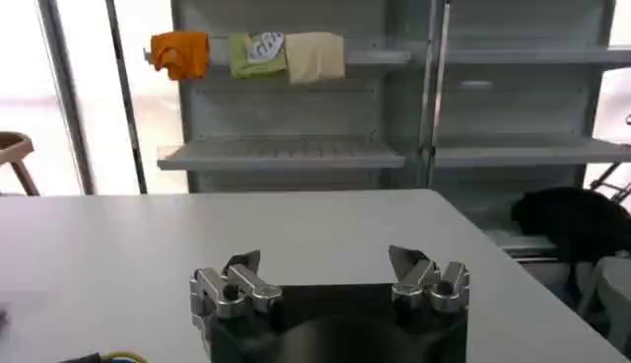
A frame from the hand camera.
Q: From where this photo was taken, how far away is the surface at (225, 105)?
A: Approximately 148.7 cm.
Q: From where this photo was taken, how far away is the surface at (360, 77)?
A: Approximately 146.7 cm.
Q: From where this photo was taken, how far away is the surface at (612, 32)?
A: Approximately 147.6 cm.
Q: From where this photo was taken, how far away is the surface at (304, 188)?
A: Approximately 158.1 cm.
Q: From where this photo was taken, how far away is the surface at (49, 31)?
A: Approximately 160.4 cm.
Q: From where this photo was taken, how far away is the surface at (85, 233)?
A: Approximately 50.5 cm.
